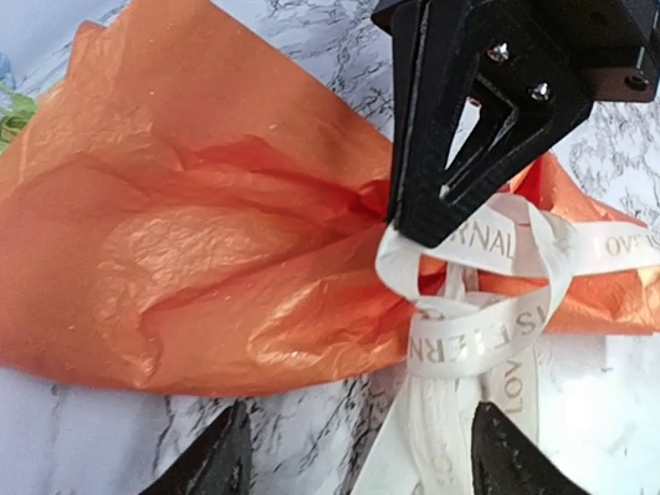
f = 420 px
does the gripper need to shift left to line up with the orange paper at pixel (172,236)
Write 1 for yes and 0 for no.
1
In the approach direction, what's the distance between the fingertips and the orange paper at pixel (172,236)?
9.7 cm
